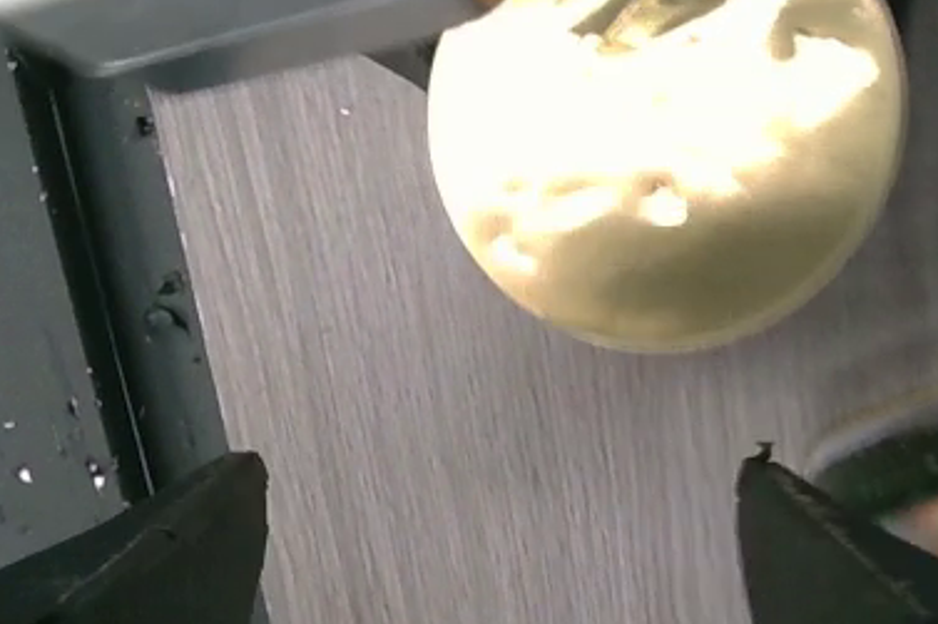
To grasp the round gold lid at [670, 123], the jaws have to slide right.
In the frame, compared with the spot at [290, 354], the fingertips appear lower.
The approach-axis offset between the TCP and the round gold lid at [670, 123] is 5.5 centimeters.
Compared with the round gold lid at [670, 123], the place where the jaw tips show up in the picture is lower.
